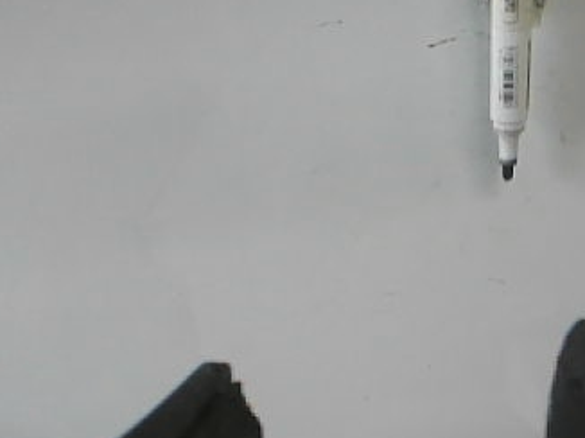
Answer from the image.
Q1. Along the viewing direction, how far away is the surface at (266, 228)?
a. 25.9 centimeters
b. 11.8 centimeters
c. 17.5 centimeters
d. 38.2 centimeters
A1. d

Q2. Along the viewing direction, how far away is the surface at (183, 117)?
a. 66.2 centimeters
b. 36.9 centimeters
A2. b

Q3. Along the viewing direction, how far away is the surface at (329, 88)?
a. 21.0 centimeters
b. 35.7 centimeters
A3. b

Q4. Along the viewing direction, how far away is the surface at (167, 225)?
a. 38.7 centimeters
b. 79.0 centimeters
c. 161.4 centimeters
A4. a

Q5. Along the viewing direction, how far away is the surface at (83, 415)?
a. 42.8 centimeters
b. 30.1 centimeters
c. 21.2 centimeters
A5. a

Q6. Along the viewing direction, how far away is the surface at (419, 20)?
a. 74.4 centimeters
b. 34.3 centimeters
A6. b

